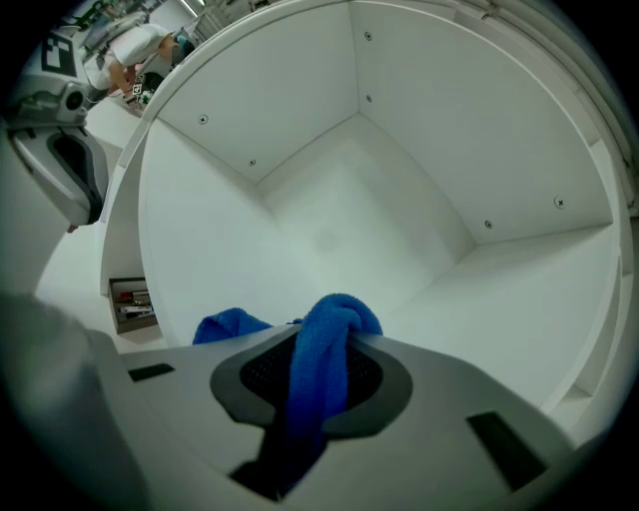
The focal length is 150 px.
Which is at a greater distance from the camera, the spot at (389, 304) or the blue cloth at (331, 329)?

spot at (389, 304)

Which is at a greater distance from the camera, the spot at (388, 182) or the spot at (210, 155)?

spot at (388, 182)

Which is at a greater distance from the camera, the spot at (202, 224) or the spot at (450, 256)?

spot at (450, 256)

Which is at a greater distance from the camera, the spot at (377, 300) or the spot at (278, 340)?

spot at (377, 300)

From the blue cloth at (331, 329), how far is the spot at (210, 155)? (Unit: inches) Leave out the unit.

11.5

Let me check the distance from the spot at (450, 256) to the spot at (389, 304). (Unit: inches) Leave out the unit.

5.6

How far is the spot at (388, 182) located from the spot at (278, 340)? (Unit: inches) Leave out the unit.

11.8

